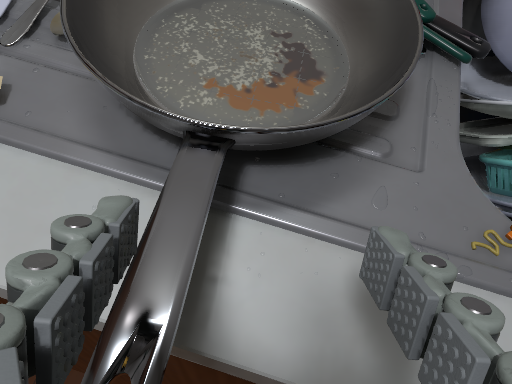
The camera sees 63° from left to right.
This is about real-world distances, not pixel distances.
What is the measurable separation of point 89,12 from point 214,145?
0.18 m

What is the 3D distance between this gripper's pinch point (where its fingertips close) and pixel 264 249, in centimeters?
12.4

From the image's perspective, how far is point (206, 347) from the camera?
0.773 feet

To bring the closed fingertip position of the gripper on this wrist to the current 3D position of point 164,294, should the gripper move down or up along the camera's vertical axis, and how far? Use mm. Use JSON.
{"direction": "down", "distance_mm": 23}

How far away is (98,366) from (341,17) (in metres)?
0.36

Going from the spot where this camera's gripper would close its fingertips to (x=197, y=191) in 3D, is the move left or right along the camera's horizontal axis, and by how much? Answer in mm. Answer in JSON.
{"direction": "left", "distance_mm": 31}

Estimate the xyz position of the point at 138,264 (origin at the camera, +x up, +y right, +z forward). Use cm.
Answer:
(-3.3, -5.3, 18.9)

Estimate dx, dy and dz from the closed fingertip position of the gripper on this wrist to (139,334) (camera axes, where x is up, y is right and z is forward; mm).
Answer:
(-36, -47, 21)

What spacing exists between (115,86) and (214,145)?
7.2 cm

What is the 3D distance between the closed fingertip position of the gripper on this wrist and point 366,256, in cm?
4.4

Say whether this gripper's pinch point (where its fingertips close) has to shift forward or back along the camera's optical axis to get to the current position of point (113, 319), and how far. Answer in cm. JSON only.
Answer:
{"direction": "forward", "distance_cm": 2.4}

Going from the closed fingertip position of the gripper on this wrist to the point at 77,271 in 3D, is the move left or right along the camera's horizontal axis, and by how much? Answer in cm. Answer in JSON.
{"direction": "left", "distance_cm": 4.7}

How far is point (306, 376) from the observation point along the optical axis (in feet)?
0.76

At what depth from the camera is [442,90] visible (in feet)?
1.21

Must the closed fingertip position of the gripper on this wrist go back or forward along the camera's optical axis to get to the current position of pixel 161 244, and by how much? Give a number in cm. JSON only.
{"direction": "forward", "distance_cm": 4.9}

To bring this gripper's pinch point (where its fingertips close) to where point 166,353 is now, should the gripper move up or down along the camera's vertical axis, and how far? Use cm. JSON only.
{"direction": "down", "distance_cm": 4.3}

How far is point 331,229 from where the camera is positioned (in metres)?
0.28

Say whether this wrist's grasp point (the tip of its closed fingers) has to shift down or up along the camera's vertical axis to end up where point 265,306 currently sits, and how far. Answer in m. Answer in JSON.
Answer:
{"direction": "down", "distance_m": 0.047}

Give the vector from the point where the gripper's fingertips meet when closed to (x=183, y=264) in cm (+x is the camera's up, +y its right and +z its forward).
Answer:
(-1.1, -3.3, 4.3)

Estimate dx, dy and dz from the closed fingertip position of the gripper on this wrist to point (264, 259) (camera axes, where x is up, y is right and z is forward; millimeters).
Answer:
(-21, 6, 120)
